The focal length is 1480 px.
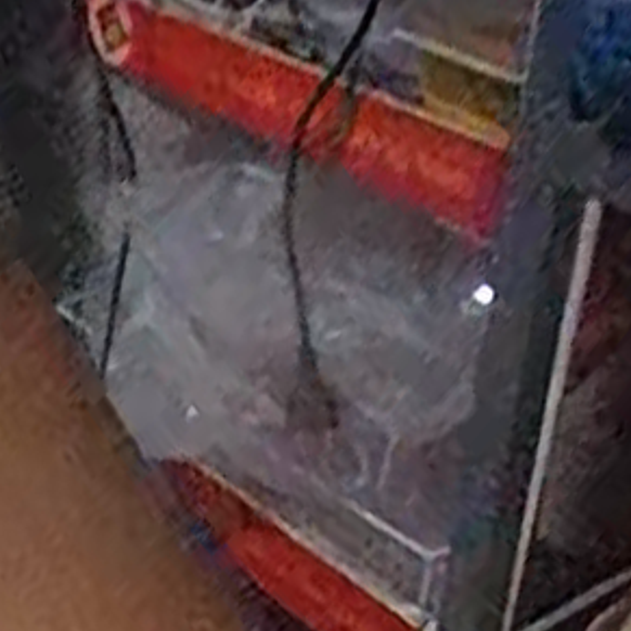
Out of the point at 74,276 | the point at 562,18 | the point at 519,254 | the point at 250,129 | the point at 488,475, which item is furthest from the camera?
the point at 74,276

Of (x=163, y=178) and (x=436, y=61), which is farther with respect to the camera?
(x=163, y=178)

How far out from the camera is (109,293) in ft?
3.640

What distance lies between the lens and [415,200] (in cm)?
87.5

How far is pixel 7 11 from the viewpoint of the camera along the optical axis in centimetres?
112.6

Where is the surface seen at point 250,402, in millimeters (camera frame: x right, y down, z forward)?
(-44, 59, 1002)

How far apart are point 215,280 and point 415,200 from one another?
0.658ft

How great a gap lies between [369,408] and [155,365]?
0.635 feet

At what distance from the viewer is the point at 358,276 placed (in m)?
0.929

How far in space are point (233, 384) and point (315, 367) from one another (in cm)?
7.3

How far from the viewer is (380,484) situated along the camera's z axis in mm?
959

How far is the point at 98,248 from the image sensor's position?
43.41 inches

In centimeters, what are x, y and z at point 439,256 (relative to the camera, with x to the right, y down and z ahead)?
(7.2, -3.4, 87.3)

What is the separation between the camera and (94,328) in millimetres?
1125

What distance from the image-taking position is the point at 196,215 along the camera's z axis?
103.1 cm

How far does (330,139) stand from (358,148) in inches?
1.08

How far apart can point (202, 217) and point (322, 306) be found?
12.1 cm

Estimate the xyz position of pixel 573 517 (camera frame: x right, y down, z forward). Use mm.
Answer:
(182, 143, 1046)

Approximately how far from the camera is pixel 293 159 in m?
0.963

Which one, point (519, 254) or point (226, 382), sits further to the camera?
point (226, 382)

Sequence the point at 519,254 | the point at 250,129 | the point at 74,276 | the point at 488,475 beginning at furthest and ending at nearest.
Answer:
1. the point at 74,276
2. the point at 250,129
3. the point at 488,475
4. the point at 519,254

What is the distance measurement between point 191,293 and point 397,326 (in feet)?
0.614

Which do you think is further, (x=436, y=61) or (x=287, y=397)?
(x=287, y=397)
